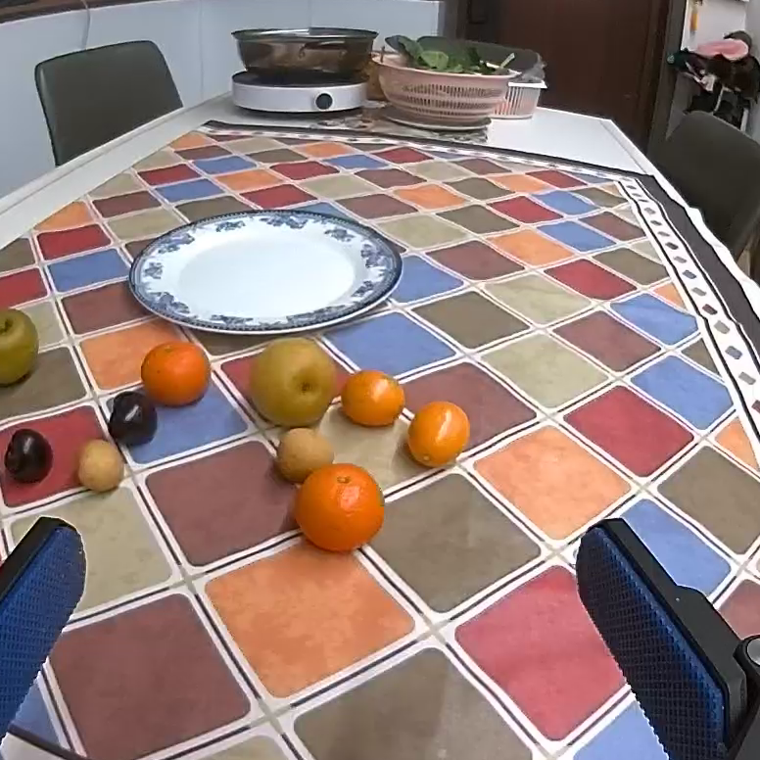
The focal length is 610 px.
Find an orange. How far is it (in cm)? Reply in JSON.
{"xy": [340, 506], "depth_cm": 25.0}
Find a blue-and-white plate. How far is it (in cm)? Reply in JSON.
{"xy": [242, 272], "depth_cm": 48.4}
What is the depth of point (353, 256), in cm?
50.7
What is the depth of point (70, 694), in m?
0.192
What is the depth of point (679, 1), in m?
1.798
